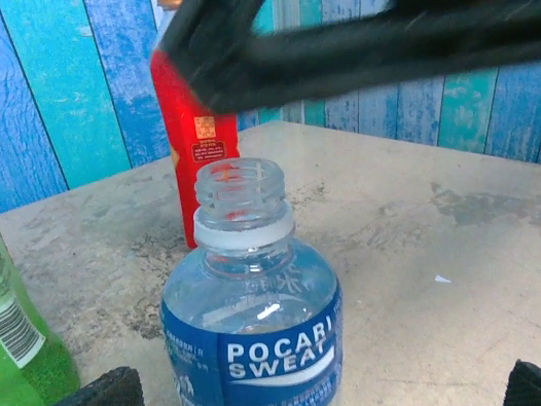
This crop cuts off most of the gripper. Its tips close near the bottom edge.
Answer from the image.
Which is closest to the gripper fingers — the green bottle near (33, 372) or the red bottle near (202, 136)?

The green bottle.

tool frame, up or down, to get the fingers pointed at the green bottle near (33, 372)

Down.

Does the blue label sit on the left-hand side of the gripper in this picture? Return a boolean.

True

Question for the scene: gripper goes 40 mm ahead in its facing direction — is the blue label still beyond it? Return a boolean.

False

